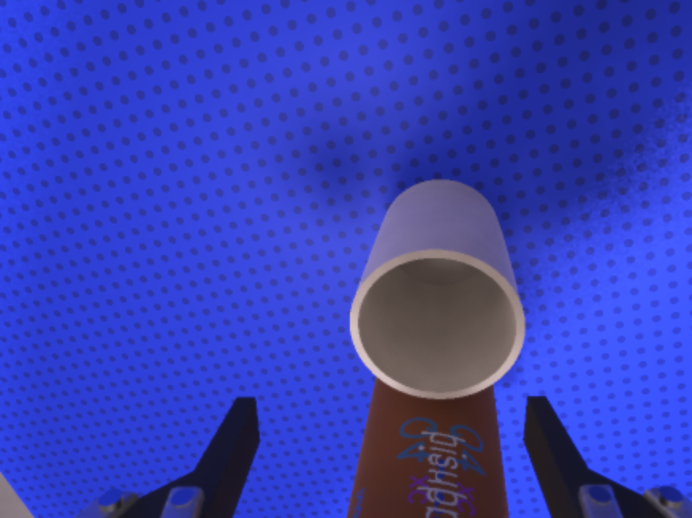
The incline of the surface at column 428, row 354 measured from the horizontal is 90 deg.
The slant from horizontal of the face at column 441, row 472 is 90 deg.
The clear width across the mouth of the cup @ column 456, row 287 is 0.050 m.
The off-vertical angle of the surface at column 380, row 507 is 0 deg.
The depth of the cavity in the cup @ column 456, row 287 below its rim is 0.075 m.
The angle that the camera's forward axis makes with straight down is 28 deg.
